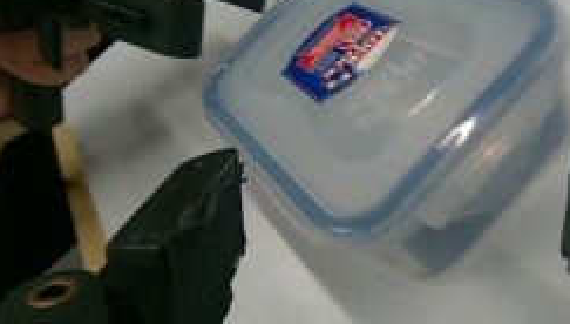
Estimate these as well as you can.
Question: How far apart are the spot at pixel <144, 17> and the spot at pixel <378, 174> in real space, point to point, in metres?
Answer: 0.116 m

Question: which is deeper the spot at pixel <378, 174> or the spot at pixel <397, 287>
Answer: the spot at pixel <397, 287>

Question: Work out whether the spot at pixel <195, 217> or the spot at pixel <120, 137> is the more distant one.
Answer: the spot at pixel <120, 137>

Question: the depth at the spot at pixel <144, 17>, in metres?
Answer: 0.197 m

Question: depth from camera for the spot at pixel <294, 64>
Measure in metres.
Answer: 0.181 m

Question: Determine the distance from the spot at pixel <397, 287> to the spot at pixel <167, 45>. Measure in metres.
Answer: 0.121 m

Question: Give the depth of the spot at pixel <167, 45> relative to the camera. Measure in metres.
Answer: 0.198 m

